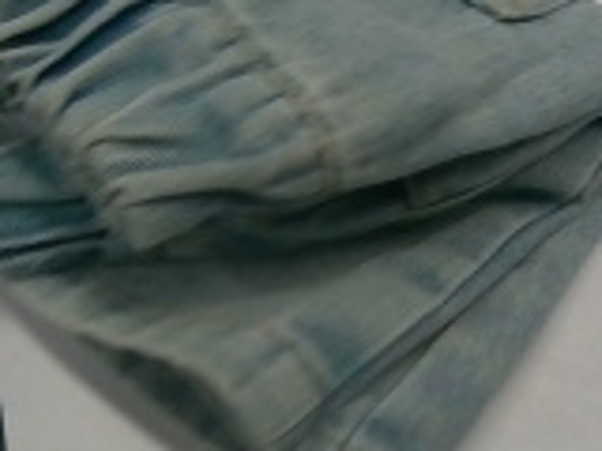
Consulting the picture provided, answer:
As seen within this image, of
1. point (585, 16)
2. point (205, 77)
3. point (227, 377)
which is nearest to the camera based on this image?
point (227, 377)

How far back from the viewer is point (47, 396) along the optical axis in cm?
19.7

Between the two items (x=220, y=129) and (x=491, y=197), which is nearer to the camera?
(x=220, y=129)

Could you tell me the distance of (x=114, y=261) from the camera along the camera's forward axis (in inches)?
7.85

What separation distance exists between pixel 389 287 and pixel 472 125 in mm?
41

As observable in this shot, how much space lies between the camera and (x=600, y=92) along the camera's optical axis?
0.196 meters

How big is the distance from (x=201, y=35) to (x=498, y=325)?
0.096m

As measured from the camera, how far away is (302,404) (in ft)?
0.544

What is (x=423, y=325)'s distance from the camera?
18.4 cm

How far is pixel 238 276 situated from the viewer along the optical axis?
192mm

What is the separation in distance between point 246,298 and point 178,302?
0.016 m

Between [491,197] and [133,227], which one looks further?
[491,197]

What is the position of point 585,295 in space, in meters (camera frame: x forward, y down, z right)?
(0.208, 0.018, 0.073)

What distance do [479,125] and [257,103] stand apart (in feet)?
0.164

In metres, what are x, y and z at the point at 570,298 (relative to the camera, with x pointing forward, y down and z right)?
(0.207, 0.019, 0.069)

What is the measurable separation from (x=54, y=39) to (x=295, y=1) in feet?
0.185

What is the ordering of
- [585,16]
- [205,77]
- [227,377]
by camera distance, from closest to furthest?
[227,377] → [205,77] → [585,16]

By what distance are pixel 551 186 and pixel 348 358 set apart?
7.6 centimetres

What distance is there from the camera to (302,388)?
16.6 cm

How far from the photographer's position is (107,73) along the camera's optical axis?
184 millimetres

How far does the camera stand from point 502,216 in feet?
0.678

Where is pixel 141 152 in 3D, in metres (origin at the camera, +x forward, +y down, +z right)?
(0.175, -0.015, -0.034)

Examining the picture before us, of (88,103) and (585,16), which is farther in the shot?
(585,16)
